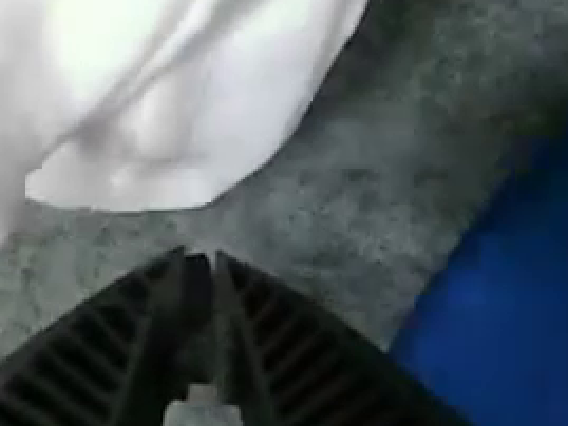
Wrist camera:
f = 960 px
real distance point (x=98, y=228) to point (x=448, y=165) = 2.3 in
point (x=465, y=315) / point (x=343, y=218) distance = 1.0 in
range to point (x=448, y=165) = 5.8 in
